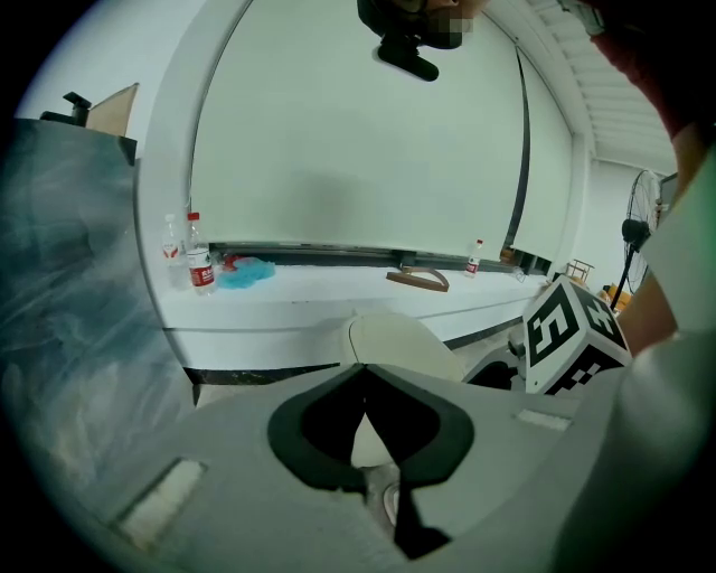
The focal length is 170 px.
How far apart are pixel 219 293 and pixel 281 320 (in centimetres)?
20.2

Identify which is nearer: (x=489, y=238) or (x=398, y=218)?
(x=398, y=218)

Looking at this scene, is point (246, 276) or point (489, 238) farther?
point (489, 238)

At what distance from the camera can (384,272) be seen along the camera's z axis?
75.5 cm

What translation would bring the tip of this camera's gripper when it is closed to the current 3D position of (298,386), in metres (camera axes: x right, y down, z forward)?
(-0.040, -0.001, -0.035)

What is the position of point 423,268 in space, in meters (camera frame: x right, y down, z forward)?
(0.323, -0.078, 0.843)

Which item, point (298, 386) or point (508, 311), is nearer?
point (298, 386)

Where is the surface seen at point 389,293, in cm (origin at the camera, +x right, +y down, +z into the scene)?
(10.0, 3.7, 57.5)

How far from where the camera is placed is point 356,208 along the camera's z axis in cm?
59.6

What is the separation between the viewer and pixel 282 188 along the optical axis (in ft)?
1.610

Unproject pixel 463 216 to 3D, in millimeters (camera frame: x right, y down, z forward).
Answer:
(528, -343, 759)

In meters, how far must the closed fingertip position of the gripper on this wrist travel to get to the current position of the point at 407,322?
0.300

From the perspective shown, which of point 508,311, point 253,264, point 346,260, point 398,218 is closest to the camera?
point 253,264

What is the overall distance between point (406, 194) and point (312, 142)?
0.400 meters

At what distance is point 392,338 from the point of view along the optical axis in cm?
32.9

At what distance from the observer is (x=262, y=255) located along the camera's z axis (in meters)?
0.634

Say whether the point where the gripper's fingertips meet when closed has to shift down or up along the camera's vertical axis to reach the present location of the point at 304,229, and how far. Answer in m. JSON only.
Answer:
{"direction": "up", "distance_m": 0.243}

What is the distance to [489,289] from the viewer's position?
0.800 meters

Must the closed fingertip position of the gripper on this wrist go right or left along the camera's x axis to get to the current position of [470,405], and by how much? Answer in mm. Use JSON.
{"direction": "right", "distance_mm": 37}

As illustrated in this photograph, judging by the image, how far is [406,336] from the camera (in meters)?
0.342

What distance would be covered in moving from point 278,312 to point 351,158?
564 millimetres

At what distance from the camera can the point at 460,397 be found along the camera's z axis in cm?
6.0

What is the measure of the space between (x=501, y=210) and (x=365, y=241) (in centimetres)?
93.3

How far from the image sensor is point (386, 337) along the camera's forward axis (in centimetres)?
33.0

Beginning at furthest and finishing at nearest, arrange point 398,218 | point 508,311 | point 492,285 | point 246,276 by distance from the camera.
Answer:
1. point 508,311
2. point 492,285
3. point 398,218
4. point 246,276

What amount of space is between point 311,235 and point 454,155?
736mm

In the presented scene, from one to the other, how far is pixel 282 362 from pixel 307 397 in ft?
1.874
